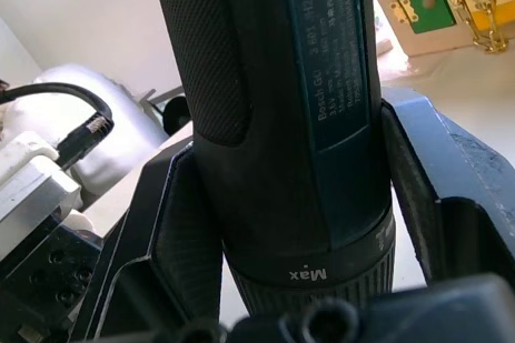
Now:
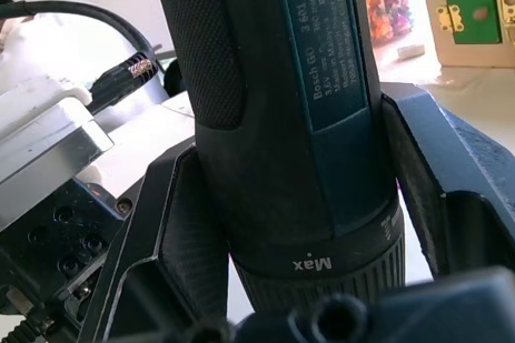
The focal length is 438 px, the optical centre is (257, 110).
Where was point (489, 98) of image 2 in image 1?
[454, 78]
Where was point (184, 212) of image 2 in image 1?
on the gripper
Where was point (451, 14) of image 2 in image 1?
[403, 7]
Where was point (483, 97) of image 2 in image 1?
[448, 79]
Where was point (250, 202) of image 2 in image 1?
on the gripper
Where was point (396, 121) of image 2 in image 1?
on the gripper
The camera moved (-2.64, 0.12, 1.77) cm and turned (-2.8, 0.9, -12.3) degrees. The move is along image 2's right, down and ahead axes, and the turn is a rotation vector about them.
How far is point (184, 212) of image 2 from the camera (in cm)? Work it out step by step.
Match in image 1: it moves with the camera, so can't triangulate
Depth ≈ 7.3 cm
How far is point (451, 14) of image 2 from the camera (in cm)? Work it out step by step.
Match in image 1: (403, 7)
Lens distortion: small
Corrected for the turn = (403, 7) rotated by (2.8, -0.9, 12.3) degrees = (418, 18)
Parallax in x = 418 - 451 = -33 px
Pixels from centre = 418 - 257 = 161 px
Depth = (focal length · move right - pixels from centre · move ahead) / parallax = (438 · (-2.64) - 161 · 1.77) / (-33) = (-1156.32 - 284.97) / (-33) = -1441.29 / (-33) = 43.7 cm
